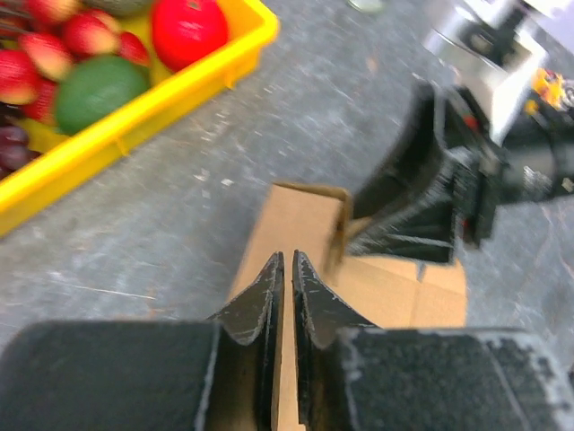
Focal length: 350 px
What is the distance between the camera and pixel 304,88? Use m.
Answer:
About 0.389 m from the camera.
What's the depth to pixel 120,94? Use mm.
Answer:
Around 285 mm.
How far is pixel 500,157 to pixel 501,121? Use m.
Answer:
About 0.021 m.
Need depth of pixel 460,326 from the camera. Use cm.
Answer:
Roughly 32.2 cm from the viewpoint.
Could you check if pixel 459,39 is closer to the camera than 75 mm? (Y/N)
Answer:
N
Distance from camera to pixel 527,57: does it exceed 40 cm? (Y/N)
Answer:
N
